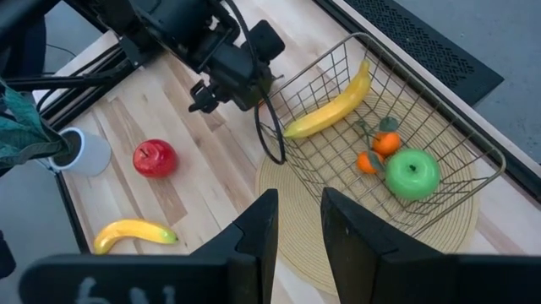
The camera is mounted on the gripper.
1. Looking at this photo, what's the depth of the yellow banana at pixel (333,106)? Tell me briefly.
Approximately 494 mm.
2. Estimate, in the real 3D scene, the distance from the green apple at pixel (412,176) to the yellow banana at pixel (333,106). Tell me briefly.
Straight line: 179 mm.
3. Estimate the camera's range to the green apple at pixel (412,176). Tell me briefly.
Estimated at 401 mm.
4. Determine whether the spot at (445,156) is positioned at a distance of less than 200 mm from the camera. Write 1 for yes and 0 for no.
0
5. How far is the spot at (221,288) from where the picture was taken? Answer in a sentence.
The spot at (221,288) sits about 35 mm away.
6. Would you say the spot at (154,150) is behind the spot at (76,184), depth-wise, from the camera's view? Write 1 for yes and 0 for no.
0
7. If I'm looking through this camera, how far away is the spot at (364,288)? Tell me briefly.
Looks like 66 mm.
